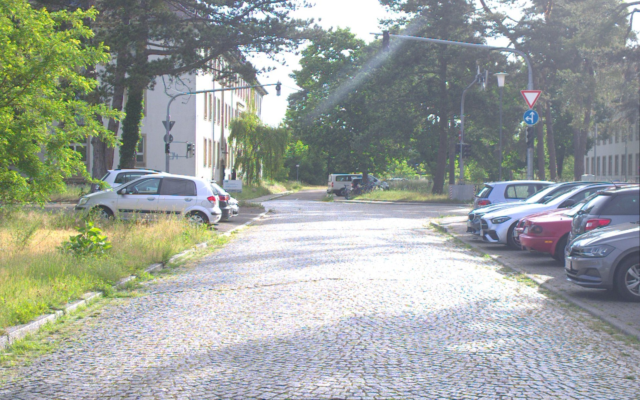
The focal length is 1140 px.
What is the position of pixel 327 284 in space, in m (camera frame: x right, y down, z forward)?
(0.13, 1.24, 16.03)

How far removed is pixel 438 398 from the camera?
7.95 meters

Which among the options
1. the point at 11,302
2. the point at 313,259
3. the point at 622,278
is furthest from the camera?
the point at 313,259

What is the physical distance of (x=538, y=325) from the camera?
1226 cm

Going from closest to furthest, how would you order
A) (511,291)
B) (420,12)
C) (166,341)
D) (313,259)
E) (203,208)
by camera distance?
1. (166,341)
2. (511,291)
3. (313,259)
4. (203,208)
5. (420,12)

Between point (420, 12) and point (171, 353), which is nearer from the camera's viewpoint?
point (171, 353)

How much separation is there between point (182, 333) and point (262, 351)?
1573 mm

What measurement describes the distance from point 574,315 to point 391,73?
58989 mm

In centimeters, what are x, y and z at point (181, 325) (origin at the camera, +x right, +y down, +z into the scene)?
(-141, 133, 1183)

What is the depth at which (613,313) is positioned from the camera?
45.0 ft

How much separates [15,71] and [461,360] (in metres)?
20.8

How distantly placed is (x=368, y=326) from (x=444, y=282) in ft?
17.2

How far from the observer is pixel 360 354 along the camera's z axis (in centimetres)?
980

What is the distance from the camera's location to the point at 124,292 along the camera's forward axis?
589 inches

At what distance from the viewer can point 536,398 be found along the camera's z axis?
809 cm

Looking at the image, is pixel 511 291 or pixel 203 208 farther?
pixel 203 208

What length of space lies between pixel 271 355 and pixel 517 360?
209 cm

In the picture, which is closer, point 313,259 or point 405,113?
point 313,259

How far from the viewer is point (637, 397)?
8433 millimetres

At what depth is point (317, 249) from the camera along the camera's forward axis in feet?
77.6

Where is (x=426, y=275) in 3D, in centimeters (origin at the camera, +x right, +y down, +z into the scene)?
(171, 125, 1796)

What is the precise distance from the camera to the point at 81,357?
32.4ft

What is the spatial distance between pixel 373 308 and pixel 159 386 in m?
5.14
